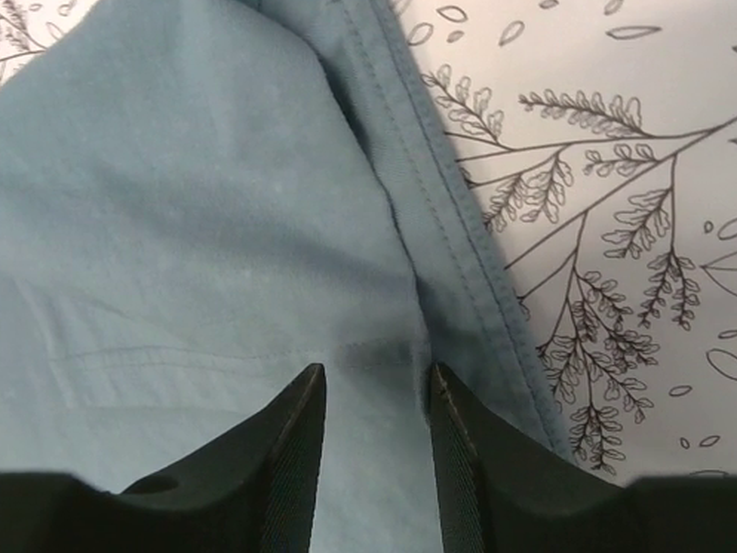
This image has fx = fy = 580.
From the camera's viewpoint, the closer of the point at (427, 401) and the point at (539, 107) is the point at (539, 107).
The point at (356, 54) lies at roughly 13.5 cm from the camera.
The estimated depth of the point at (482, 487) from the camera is 7.2 cm.
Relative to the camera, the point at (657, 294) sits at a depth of 12.0 cm.
